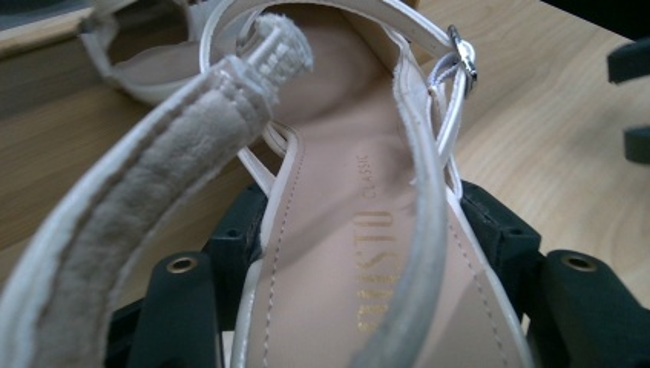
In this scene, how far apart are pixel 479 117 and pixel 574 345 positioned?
23.2 centimetres

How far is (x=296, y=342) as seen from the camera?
2.41 inches

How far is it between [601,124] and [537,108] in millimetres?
48

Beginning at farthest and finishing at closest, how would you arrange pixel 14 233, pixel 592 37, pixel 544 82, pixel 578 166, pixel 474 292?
pixel 592 37
pixel 544 82
pixel 578 166
pixel 14 233
pixel 474 292

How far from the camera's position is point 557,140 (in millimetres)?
247

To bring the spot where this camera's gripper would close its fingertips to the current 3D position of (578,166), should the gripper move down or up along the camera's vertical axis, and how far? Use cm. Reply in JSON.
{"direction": "up", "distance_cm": 2.0}

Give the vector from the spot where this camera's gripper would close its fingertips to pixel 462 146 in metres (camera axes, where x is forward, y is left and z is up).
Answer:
(0.126, -0.089, 0.035)

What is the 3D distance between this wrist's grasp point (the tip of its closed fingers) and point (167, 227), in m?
0.132

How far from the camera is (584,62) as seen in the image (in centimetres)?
30.4

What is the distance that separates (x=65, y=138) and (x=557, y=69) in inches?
15.75

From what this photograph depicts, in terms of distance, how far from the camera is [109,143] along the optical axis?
0.225m

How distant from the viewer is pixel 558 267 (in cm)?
6.7

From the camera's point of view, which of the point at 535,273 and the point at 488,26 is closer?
the point at 535,273

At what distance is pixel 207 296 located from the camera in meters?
0.060

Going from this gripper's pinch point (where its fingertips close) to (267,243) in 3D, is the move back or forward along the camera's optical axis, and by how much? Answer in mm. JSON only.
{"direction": "back", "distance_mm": 34}

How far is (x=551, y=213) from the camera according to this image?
0.209 metres

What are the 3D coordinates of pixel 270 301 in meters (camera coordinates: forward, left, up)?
(0.068, 0.011, -0.024)

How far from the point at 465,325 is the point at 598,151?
0.254 m

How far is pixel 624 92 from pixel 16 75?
1.640ft

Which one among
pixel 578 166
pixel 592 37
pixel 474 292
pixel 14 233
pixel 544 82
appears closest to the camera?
pixel 474 292

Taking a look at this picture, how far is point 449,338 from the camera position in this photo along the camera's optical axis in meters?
0.061

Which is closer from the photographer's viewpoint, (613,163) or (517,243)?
(517,243)

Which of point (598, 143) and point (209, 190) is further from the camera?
point (598, 143)

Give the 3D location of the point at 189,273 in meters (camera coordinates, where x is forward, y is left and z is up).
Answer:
(0.066, 0.027, -0.018)

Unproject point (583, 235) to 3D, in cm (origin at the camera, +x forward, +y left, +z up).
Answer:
(20.1, -15.7, -3.1)

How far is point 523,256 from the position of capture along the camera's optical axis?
0.248 feet
